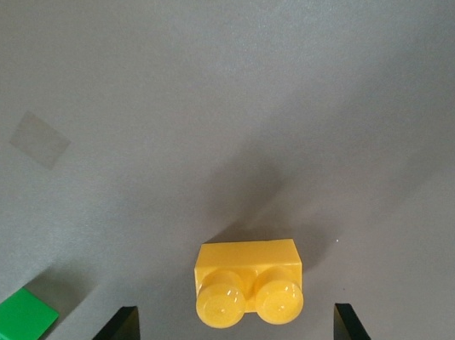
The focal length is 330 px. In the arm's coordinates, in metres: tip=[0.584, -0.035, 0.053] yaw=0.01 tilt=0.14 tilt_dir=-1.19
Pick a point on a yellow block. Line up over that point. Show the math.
Yellow block: pixel (242, 277)
Where the gripper would land: (238, 300)
Error right in the image ≈ 0.002 m
Error up in the image ≈ 0.004 m
Image right, in the arm's axes = (cos(yaw), sin(yaw)) = (cos(0.01), sin(0.01)) = (1.000, 0.010)
Image up, in the arm's axes = (-sin(yaw), cos(yaw)) = (-0.010, 1.000)
Move = error right × image right + error up × image up = 0.002 × (1.000, 0.010) + 0.004 × (-0.010, 1.000) = (0.002, 0.004) m
Target = tip + move = (0.584, -0.035) + (0.002, 0.004) = (0.586, -0.031) m
Distance to move = √(0.002² + 0.004²) = 0.004 m
Lined up before moving (within 0.02 m)? 0.004 < 0.02, so yes
